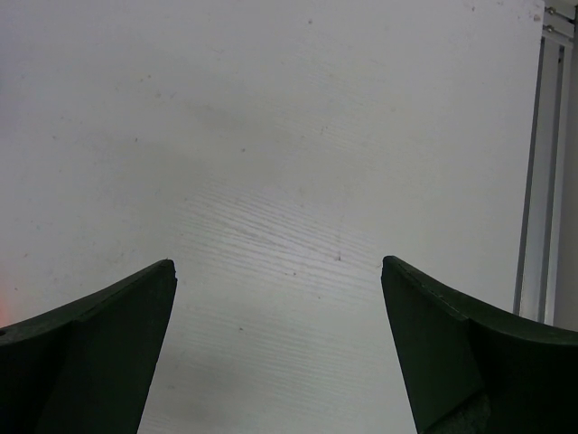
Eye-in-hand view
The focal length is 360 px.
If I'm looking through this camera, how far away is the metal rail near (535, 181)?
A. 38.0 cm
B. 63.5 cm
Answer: A
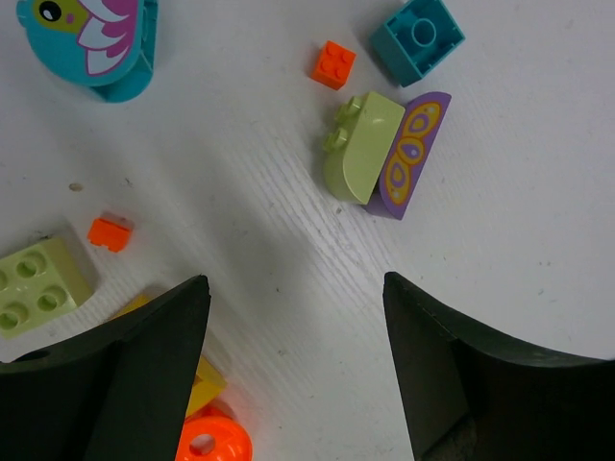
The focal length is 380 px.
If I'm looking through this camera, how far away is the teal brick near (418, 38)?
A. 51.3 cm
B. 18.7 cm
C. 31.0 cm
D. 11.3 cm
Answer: B
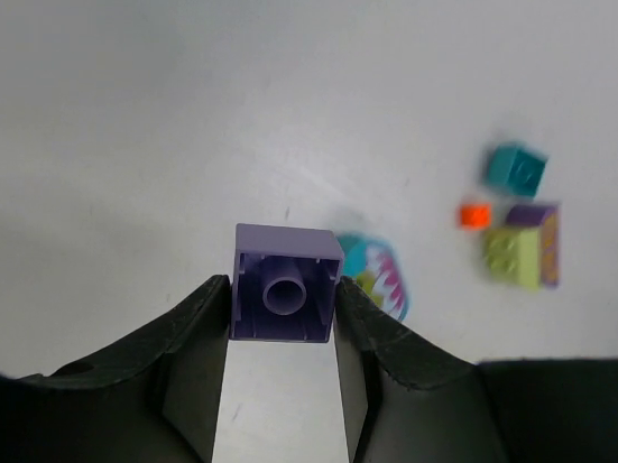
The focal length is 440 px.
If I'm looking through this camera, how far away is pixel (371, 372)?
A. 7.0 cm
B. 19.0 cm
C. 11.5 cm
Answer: A
